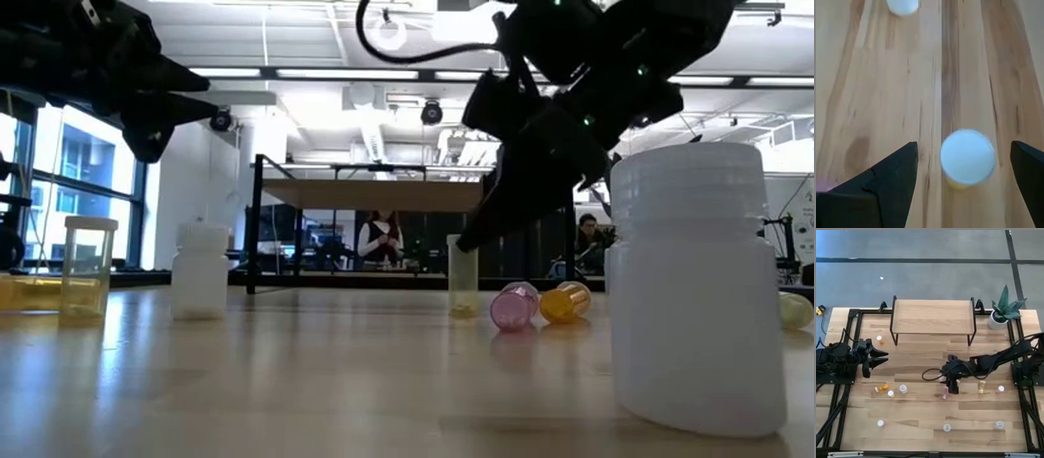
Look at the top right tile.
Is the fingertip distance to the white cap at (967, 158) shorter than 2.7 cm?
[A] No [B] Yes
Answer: B
